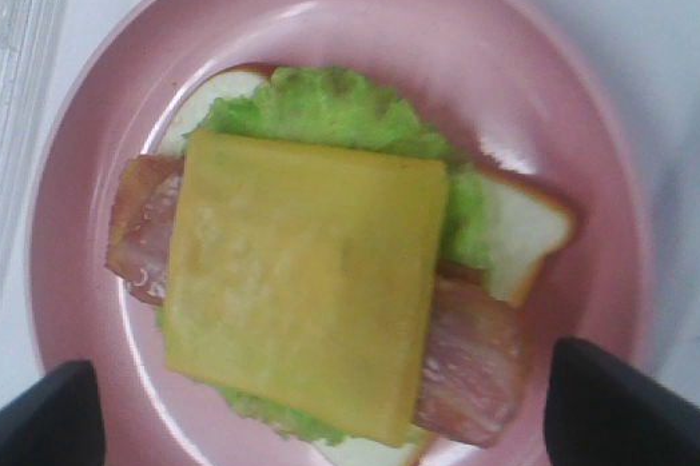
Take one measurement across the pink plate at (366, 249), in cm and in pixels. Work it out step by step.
True size: about 20.1 cm
Endpoints: (31, 249), (648, 249)
Size in the image = 648 - 31 = 617 px
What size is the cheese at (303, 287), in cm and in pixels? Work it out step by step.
True size: about 8.2 cm
Endpoints: (169, 269), (429, 305)
Size in the image = sqrt((429 - 169)^2 + (305 - 269)^2) = 262 px
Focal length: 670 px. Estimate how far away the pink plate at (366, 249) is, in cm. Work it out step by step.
Depth = focal length * true size / size in the image = 670 * 20.1 / 617 = 21.8 cm
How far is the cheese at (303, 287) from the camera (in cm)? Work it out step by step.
Depth = focal length * true size / size in the image = 670 * 8.2 / 262 = 21.0 cm
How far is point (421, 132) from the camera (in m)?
0.19
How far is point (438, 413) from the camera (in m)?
0.18
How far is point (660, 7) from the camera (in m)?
0.19
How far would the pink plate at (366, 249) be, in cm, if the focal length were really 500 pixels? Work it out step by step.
Depth = focal length * true size / size in the image = 500 * 20.1 / 617 = 16.3 cm
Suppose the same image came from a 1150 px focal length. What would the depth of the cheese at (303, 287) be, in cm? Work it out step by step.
Depth = focal length * true size / size in the image = 1150 * 8.2 / 262 = 36.0 cm
